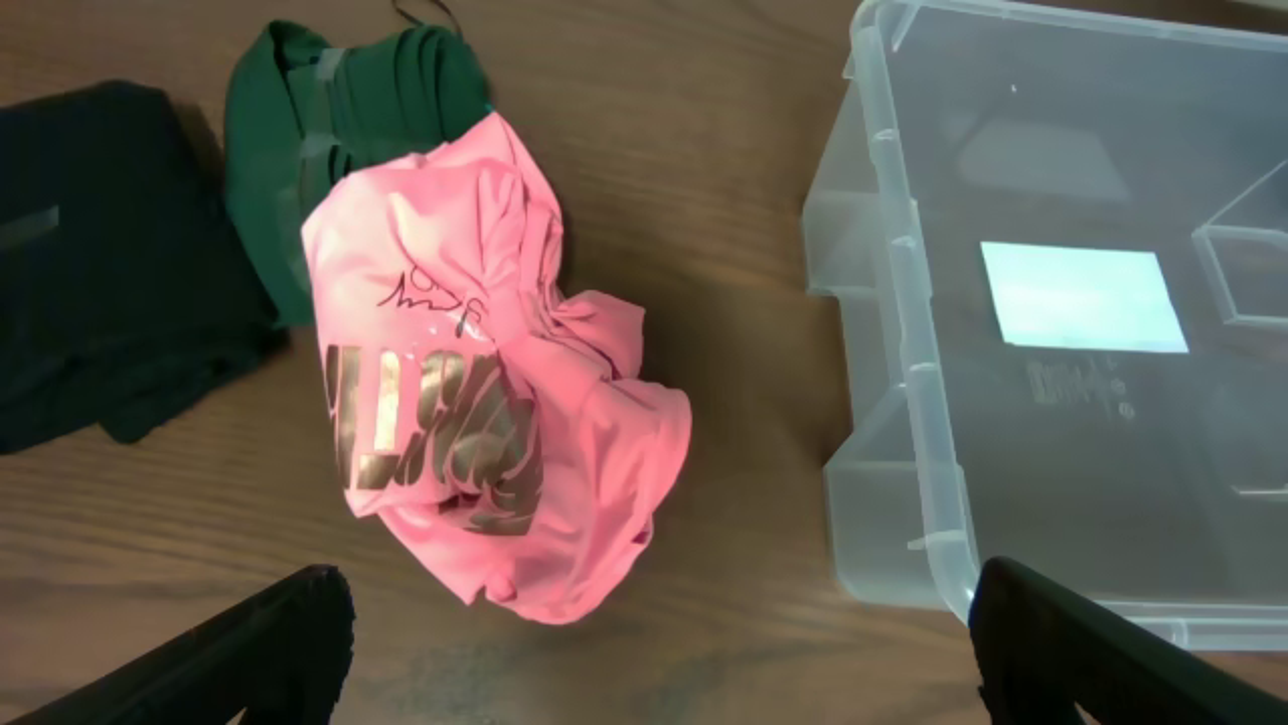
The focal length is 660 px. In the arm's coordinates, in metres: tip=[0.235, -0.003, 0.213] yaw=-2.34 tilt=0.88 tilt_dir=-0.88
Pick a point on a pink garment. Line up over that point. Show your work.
Pink garment: at (512, 446)
Going straight down, the gripper lands at: (578, 631)
Offset right in the image ≈ -0.033 m
Offset up in the image ≈ 0.067 m
Image right, in the arm's axes = (cos(yaw), sin(yaw)) = (cos(-2.34), sin(-2.34)) = (-0.696, -0.718)
Image up, in the arm's axes = (-sin(yaw), cos(yaw)) = (0.718, -0.696)
Move = offset right · image right + offset up · image up = -0.033 · (-0.696, -0.718) + 0.067 · (0.718, -0.696) = (0.071, -0.023) m
New position = tip + move = (0.235, -0.003) + (0.071, -0.023) = (0.306, -0.026) m
Length of the move = √(0.071² + (-0.023)²) = 0.075 m
Already lined up (within 0.02 m)? 0.075 ≥ 0.02, so no
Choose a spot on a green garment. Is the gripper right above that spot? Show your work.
Green garment: at (337, 109)
Going straight down, the gripper lands at: (578, 631)
Offset right in the image ≈ -0.144 m
Offset up in the image ≈ 0.254 m
Image right, in the arm's axes = (cos(yaw), sin(yaw)) = (cos(-2.34), sin(-2.34)) = (-0.696, -0.718)
Image up, in the arm's axes = (-sin(yaw), cos(yaw)) = (0.718, -0.696)
Move = offset right · image right + offset up · image up = -0.144 · (-0.696, -0.718) + 0.254 · (0.718, -0.696) = (0.283, -0.073) m
New position = tip + move = (0.235, -0.003) + (0.283, -0.073) = (0.518, -0.076) m
Length of the move = √(0.283² + (-0.073)²) = 0.292 m
Lined up (within 0.02 m)? 0.292 ≥ 0.02, so no
